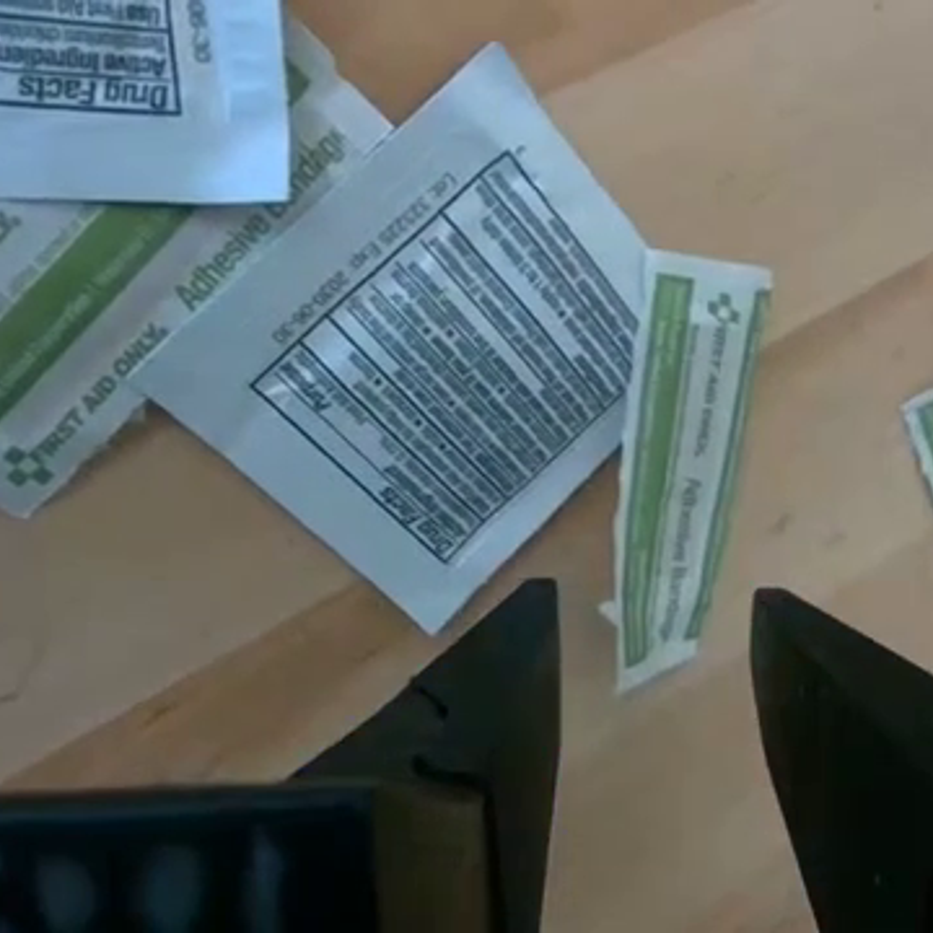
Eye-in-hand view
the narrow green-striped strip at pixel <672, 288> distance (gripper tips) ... 2 in.
